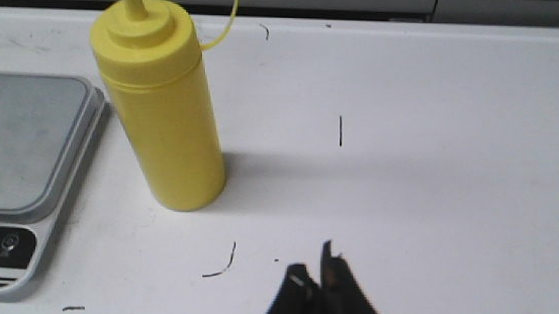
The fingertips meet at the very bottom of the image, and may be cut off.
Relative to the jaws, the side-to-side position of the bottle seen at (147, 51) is ten centimetres to the left.
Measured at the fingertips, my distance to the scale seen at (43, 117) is thirty-eight centimetres.
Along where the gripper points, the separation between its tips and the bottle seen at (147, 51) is nineteen centimetres.
